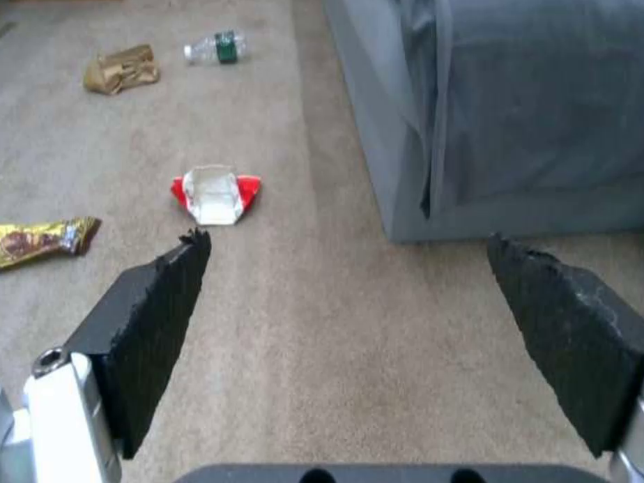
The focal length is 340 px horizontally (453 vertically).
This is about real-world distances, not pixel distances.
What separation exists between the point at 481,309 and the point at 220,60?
867 millimetres

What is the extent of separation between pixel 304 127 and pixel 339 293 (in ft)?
1.27

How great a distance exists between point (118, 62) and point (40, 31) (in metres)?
0.50

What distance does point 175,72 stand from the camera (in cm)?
96.7

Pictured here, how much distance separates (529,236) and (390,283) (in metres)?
0.26

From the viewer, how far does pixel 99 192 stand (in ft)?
2.13

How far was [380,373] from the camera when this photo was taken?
44.1 centimetres

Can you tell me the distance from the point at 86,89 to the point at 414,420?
0.99 metres

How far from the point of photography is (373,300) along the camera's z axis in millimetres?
509

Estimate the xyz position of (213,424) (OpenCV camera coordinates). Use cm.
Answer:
(-12.8, 16.3, 40.0)

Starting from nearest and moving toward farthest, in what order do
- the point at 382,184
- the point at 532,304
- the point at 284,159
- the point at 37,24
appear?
the point at 532,304
the point at 382,184
the point at 284,159
the point at 37,24

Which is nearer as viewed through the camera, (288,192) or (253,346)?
(253,346)

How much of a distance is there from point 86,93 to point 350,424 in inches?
36.42

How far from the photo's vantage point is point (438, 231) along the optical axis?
56.6 centimetres

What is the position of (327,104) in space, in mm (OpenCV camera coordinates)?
(16, -258, 861)

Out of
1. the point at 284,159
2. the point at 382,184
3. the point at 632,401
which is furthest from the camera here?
the point at 284,159

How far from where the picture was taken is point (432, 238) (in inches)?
22.61

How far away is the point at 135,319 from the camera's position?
0.235 ft

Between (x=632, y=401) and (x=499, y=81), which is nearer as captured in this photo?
(x=632, y=401)

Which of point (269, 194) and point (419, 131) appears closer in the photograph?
point (419, 131)

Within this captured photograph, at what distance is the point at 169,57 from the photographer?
40.34 inches

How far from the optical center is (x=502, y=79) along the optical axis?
0.36 metres

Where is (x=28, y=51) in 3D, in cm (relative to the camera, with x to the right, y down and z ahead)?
(-88.7, -43.1, 103.7)
